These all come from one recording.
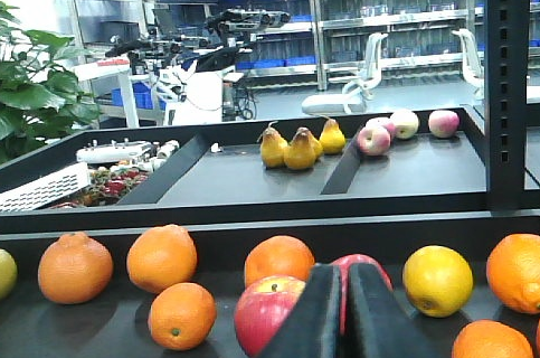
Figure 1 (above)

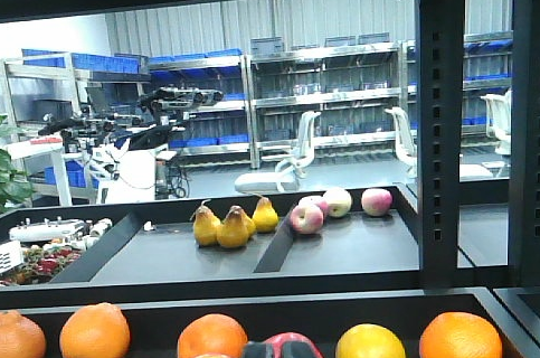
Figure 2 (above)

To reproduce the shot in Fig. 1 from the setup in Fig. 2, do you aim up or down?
Down.
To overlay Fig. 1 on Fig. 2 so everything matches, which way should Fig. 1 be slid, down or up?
Down.
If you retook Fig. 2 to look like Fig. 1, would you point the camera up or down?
Down.
